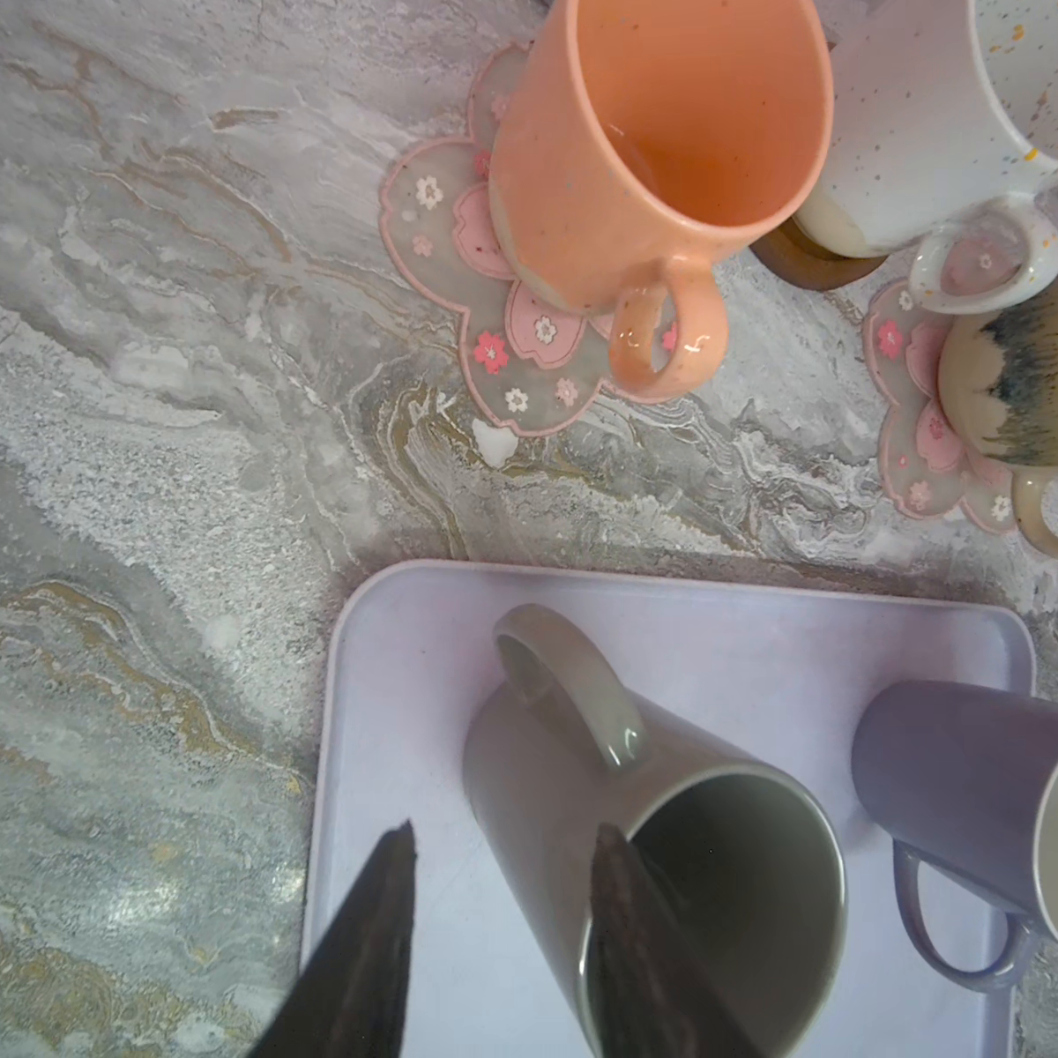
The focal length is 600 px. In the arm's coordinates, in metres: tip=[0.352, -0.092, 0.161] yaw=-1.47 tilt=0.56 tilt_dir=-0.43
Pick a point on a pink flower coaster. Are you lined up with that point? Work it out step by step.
Pink flower coaster: at (531, 354)
Going straight down, the gripper lands at: (382, 663)
Error right in the picture: about 0.062 m
Error up in the picture: about 0.118 m
Picture right, in the arm's axes = (cos(yaw), sin(yaw)) = (cos(-1.47), sin(-1.47)) = (0.101, -0.995)
Picture up, in the arm's axes = (-sin(yaw), cos(yaw)) = (0.995, 0.101)
Move = error right * picture right + error up * picture up = 0.062 * (0.101, -0.995) + 0.118 * (0.995, 0.101) = (0.124, -0.050) m
New position = tip + move = (0.352, -0.092) + (0.124, -0.050) = (0.476, -0.142) m
Length of the move = sqrt(0.124^2 + (-0.050)^2) = 0.134 m
Lined up (within 0.02 m)? 0.134 >= 0.02, so no
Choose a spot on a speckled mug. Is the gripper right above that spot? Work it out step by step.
Speckled mug: at (983, 93)
Going straight down, the gripper lands at: (382, 663)
Error right in the picture: about 0.183 m
Error up in the picture: about 0.182 m
Picture right, in the arm's axes = (cos(yaw), sin(yaw)) = (cos(-1.47), sin(-1.47)) = (0.101, -0.995)
Picture up, in the arm's axes = (-sin(yaw), cos(yaw)) = (0.995, 0.101)
Move = error right * picture right + error up * picture up = 0.183 * (0.101, -0.995) + 0.182 * (0.995, 0.101) = (0.200, -0.164) m
New position = tip + move = (0.352, -0.092) + (0.200, -0.164) = (0.552, -0.256) m
Length of the move = sqrt(0.200^2 + (-0.164)^2) = 0.259 m
Lined up (within 0.02 m)? 0.259 >= 0.02, so no
